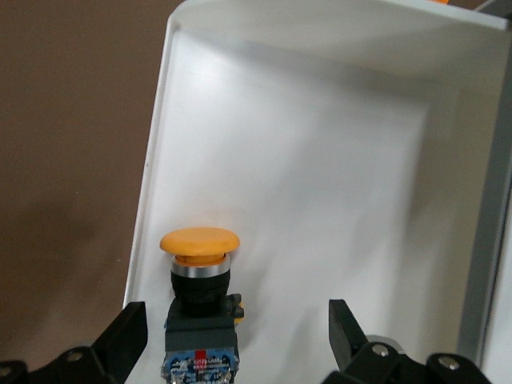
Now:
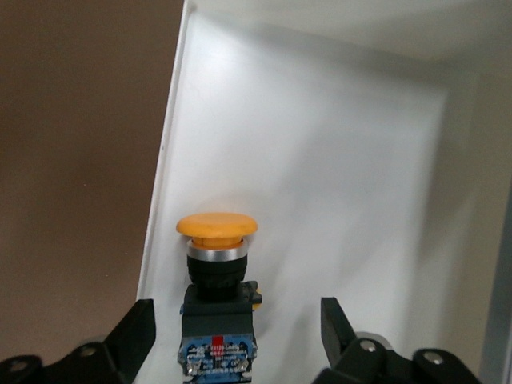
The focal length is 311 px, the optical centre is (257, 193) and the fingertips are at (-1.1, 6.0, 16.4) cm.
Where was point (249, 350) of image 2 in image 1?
[231, 363]
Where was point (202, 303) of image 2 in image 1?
[185, 318]
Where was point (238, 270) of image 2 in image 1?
[221, 286]
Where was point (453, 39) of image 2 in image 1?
[432, 56]
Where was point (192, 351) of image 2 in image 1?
[175, 365]
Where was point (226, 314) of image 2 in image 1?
[207, 330]
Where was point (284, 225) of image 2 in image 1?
[268, 238]
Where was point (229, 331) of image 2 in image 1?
[212, 345]
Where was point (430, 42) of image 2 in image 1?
[411, 58]
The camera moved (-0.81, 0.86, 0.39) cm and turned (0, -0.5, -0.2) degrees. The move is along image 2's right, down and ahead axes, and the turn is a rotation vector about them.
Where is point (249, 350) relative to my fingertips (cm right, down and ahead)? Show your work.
In image 1: (231, 363)
Lens distortion: small
With the camera's turn undone = (231, 363) rotated by (0, 0.5, 0.2) degrees = (233, 363)
Disparity in x = 233 - 249 = -16 px
Pixels from centre = 233 - 257 = -24 px
Depth = (focal length * move right - pixels from centre * move ahead) / disparity = (311 * (-0.81) - (-24) * 0.39) / (-16) = (-251.91 - (-9.36)) / (-16) = -242.55 / (-16) = 15.2 cm
Right of the camera = (x - centre x) * depth / focal length = (249 - 257) * 15.2 / 311 = -0.4 cm
Down from the camera = (y - centre y) * depth / focal length = (350 - 193) * 15.2 / 311 = 7.7 cm
Offset = (right, down, depth) - fingertips = (-0.4, 7.7, 15.2) - (-1.1, 6.0, 16.4) = (0.7, 1.7, -1.2) cm
Between the fingers? maybe
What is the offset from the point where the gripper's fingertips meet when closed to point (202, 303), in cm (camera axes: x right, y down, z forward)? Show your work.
In image 1: (185, 318)
Lens distortion: small
With the camera's turn undone = (185, 318) rotated by (0, 0.5, 0.2) degrees = (187, 318)
Disparity in x = 187 - 202 = -15 px
Pixels from centre = 187 - 257 = -70 px
Depth = (focal length * move right - pixels from centre * move ahead) / disparity = (311 * (-0.81) - (-70) * 0.39) / (-15) = (-251.91 - (-27.3)) / (-15) = -224.61 / (-15) = 15.0 cm
Right of the camera = (x - centre x) * depth / focal length = (202 - 257) * 15.0 / 311 = -2.7 cm
Down from the camera = (y - centre y) * depth / focal length = (303 - 193) * 15.0 / 311 = 5.3 cm
Offset = (right, down, depth) - fingertips = (-2.7, 5.3, 15.0) - (-1.1, 6.0, 16.4) = (-1.6, -0.7, -1.4) cm
Between the fingers? yes
